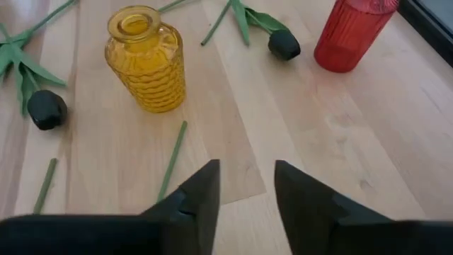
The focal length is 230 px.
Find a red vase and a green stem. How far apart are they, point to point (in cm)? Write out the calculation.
Red vase: at (359, 17), depth ≈ 23.5 cm
Green stem: at (175, 152), depth ≈ 24.3 cm
Difference across the image ≈ 23.7 cm
Depth difference = 24.3 - 23.5 = 0.8 cm
Distance = √(difference across the image² + depth difference²) = √(23.7² + 0.8²) = 23.7 cm
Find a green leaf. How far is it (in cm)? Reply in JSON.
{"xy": [244, 31], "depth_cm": 32.9}
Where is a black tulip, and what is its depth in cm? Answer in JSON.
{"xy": [46, 105], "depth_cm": 23.8}
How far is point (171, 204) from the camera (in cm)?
6.3
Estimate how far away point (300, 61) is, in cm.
31.0
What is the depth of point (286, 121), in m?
0.265
